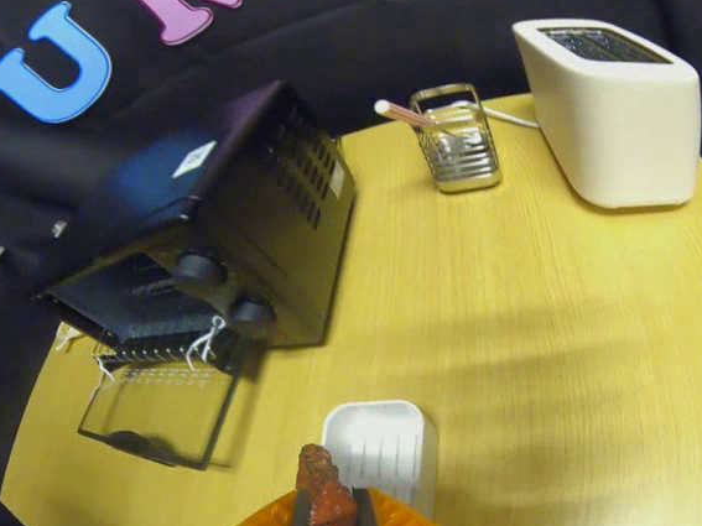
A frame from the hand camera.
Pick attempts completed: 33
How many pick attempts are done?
33 pick attempts

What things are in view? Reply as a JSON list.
["black toaster oven", "white toaster", "metal mesh holder", "white ridged tray", "reddish-brown item", "orange gripper", "wooden table", "black cloth", "colourful letters"]

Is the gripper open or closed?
The gripper is closed around a reddish-brown item.

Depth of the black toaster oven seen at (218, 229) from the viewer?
25.4 cm

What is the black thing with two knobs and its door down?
It is a toaster oven.

